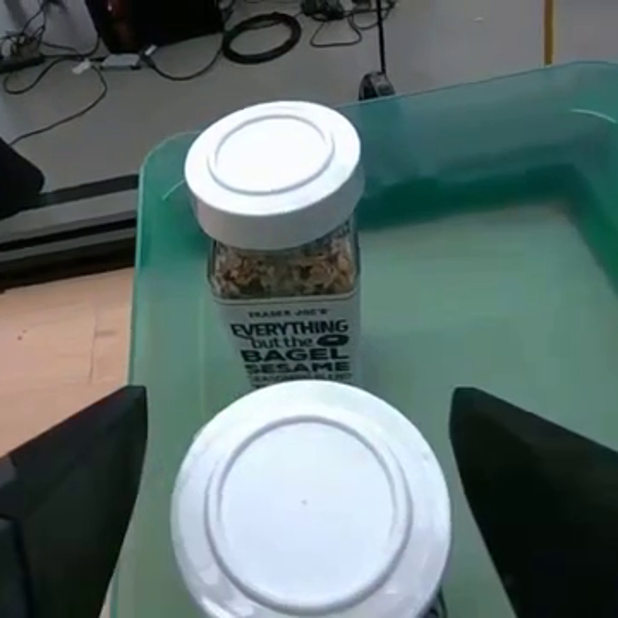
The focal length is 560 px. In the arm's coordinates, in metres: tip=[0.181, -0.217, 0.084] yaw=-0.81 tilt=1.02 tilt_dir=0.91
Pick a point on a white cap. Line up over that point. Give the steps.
White cap: pixel (309, 500)
Spot straight below the gripper: (300, 406)
Error right in the image ≈ 0.002 m
Error up in the image ≈ -0.021 m
Image right, in the arm's axes = (cos(yaw), sin(yaw)) = (cos(-0.81), sin(-0.81)) = (0.689, -0.724)
Image up, in the arm's axes = (-sin(yaw), cos(yaw)) = (0.724, 0.689)
Move = error right × image right + error up × image up = 0.002 × (0.689, -0.724) + (-0.021) × (0.724, 0.689) = (-0.014, -0.016) m
New position = tip + move = (0.181, -0.217) + (-0.014, -0.016) = (0.167, -0.233) m
Length of the move = √((-0.014)² + (-0.016)²) = 0.021 m
Already lined up (within 0.02 m)? 0.021 ≥ 0.02, so no
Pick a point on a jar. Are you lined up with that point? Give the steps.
Jar: pixel (272, 162)
Spot straight below the gripper: (300, 406)
Error right in the image ≈ -0.002 m
Error up in the image ≈ 0.061 m
Image right, in the arm's axes = (cos(yaw), sin(yaw)) = (cos(-0.81), sin(-0.81)) = (0.689, -0.724)
Image up, in the arm's axes = (-sin(yaw), cos(yaw)) = (0.724, 0.689)
Move = error right × image right + error up × image up = -0.002 × (0.689, -0.724) + 0.061 × (0.724, 0.689) = (0.043, 0.043) m
New position = tip + move = (0.181, -0.217) + (0.043, 0.043) = (0.224, -0.174) m
Length of the move = √(0.043² + 0.043²) = 0.061 m
Lined up (within 0.02 m)? 0.061 ≥ 0.02, so no
